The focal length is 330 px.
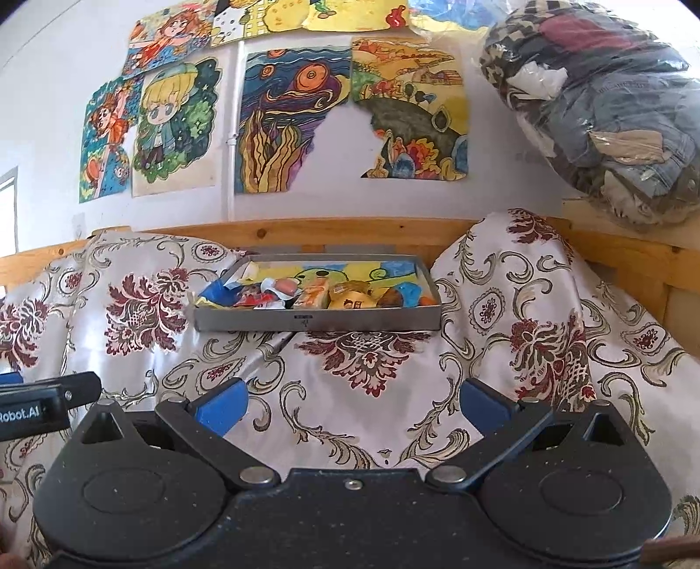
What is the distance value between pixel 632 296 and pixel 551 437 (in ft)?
1.661

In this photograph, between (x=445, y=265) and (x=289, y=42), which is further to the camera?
(x=289, y=42)

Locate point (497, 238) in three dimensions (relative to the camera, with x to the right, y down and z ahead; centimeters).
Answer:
(23.3, -10.2, 48.8)

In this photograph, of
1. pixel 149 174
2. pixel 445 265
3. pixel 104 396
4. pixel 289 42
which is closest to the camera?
pixel 104 396

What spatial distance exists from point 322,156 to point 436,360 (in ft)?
1.732

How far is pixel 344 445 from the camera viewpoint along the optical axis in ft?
0.986

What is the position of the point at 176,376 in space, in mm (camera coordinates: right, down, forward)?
(-240, 100, 387)

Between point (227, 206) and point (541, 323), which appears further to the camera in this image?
point (227, 206)

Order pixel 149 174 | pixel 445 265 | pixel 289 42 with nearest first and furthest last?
pixel 445 265
pixel 289 42
pixel 149 174

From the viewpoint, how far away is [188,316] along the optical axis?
1.506ft

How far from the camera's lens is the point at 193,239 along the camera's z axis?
1.907 feet

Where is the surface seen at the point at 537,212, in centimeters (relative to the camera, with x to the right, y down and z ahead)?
(44.8, -21.8, 68.6)

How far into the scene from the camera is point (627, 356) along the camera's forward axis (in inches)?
8.92

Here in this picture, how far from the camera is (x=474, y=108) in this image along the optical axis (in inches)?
24.90

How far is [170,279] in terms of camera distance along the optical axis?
0.488 m

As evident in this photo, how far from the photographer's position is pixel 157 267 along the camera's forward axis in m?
0.495

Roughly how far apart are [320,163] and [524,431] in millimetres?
712

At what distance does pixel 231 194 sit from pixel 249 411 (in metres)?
0.559

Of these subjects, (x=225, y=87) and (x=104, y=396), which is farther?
(x=225, y=87)

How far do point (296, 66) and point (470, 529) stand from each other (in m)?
0.846

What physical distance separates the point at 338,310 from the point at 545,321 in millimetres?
258

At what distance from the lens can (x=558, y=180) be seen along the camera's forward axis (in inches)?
25.97

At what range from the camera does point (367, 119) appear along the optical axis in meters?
0.654
